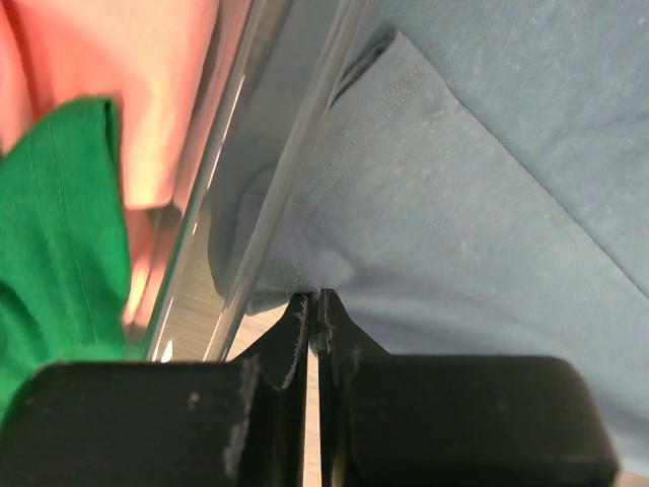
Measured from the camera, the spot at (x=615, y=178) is 19.7 cm away.
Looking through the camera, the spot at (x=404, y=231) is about 18.7 cm away.
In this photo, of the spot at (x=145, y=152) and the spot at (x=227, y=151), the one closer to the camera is the spot at (x=145, y=152).
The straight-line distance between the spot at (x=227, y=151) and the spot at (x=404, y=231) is 8.8 cm.
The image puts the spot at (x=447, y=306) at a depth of 21.7 cm.
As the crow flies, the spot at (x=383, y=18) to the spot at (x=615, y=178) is 14.5 cm.
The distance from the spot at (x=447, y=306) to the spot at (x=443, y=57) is 12.6 cm.
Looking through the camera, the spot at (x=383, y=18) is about 14.0 cm away.
